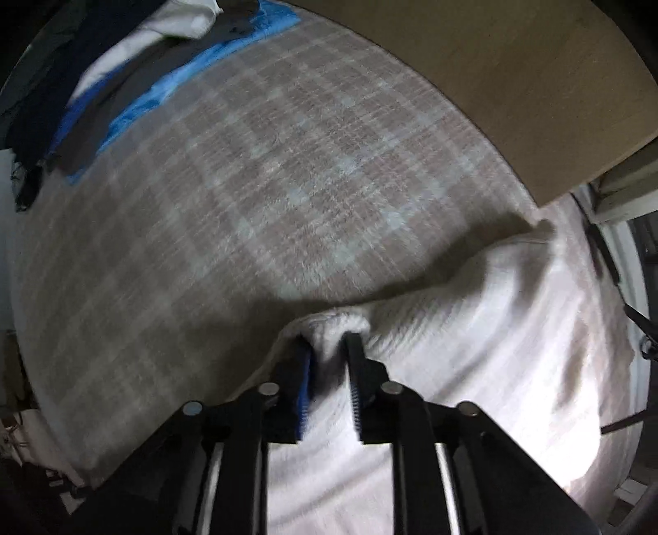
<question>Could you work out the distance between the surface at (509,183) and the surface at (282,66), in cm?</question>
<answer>Straight line: 24.0 cm.</answer>
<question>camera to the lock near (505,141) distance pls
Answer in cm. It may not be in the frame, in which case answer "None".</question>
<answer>None</answer>
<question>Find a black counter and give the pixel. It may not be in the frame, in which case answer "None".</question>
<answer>None</answer>
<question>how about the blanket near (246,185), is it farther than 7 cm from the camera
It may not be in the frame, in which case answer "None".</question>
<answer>yes</answer>
